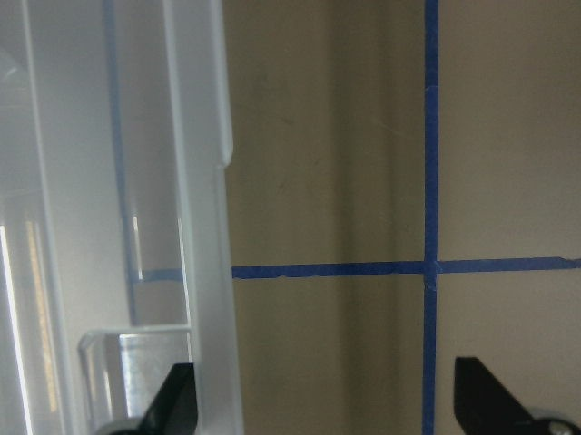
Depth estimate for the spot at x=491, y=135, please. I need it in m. roughly 0.32 m
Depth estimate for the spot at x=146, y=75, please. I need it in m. roughly 0.31 m
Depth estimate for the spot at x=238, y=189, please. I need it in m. roughly 0.32 m
